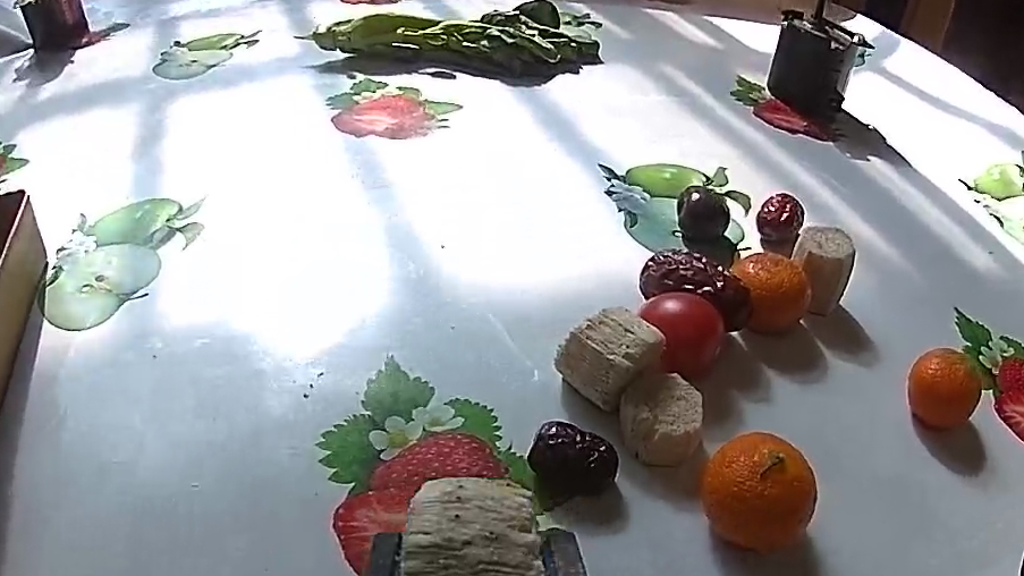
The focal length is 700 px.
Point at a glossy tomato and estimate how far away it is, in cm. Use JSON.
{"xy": [683, 333], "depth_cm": 23.1}
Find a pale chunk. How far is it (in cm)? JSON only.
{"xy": [473, 560], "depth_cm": 10.2}
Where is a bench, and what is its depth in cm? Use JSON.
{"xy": [206, 424], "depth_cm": 22.3}
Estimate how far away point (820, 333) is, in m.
0.264
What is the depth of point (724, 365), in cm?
25.0
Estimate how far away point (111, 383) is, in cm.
23.4
